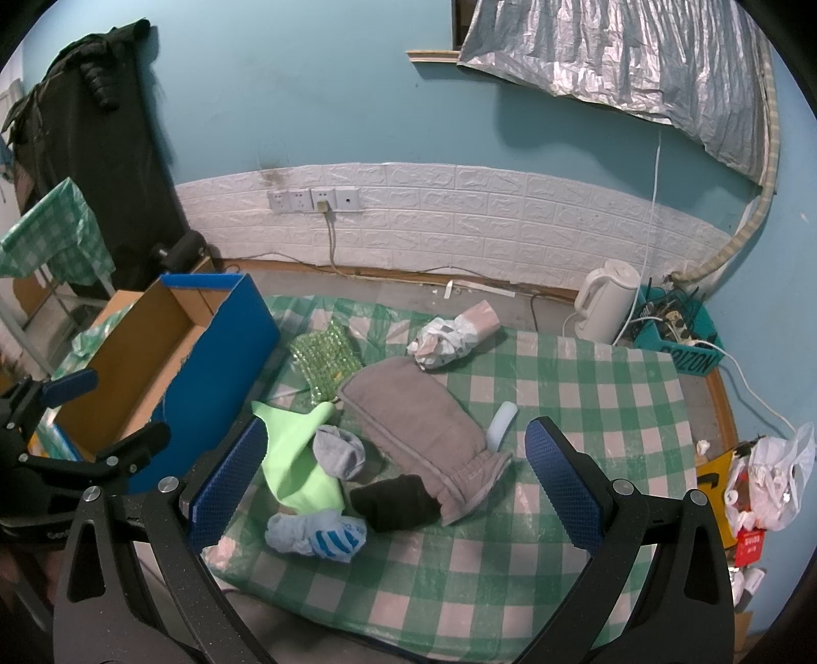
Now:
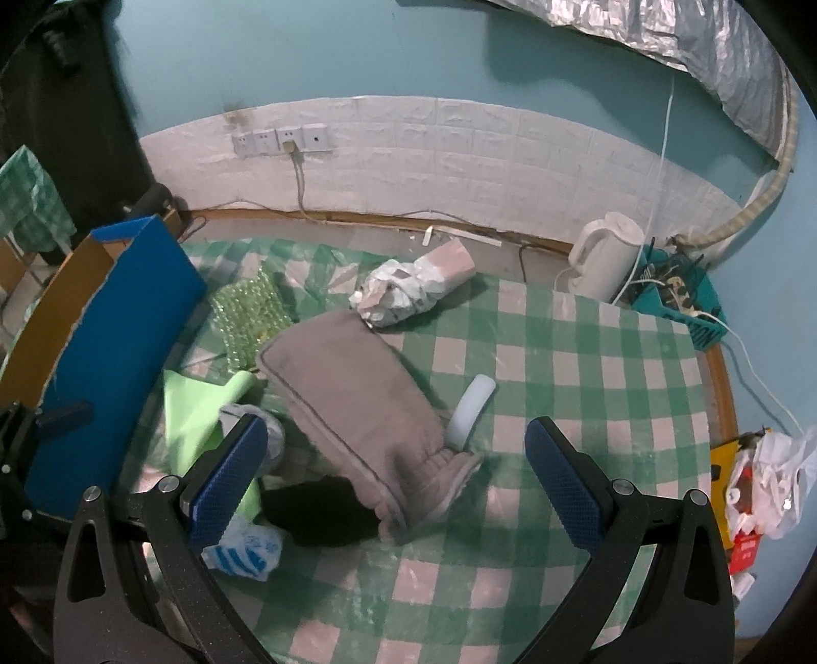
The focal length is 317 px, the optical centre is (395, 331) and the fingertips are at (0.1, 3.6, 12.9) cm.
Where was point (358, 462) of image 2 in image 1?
[427, 462]
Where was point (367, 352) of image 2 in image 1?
[424, 387]
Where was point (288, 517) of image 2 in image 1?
[372, 507]
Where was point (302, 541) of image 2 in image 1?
[380, 527]
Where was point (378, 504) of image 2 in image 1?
[441, 491]
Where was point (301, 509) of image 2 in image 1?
[383, 499]
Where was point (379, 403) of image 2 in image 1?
[438, 421]
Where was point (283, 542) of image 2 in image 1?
[367, 528]
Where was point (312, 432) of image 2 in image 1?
[387, 445]
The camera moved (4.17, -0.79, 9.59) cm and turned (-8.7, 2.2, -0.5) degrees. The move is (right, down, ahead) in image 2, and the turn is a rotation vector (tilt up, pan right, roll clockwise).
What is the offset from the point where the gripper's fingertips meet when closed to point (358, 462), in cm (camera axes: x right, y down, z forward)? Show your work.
In image 1: (427, 462)
Lens distortion: too large to triangulate
Depth by eye ≈ 19.5 cm
Right of the camera ≈ -2.4 cm
Down from the camera ≈ 8.6 cm
Offset = (right, down, depth) - fingertips = (-2.4, 8.6, 19.5) - (0.1, 3.6, 12.9) = (-2.5, 5.0, 6.6) cm
Is that point where the fingertips would close? no
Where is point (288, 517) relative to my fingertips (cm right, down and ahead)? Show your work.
In image 1: (372, 507)
Lens distortion: too large to triangulate
Depth by eye ≈ 18.5 cm
Right of the camera ≈ -7.5 cm
Down from the camera ≈ 13.1 cm
Offset = (right, down, depth) - fingertips = (-7.5, 13.1, 18.5) - (0.1, 3.6, 12.9) = (-7.6, 9.5, 5.6) cm
Is that point where the fingertips would close? no
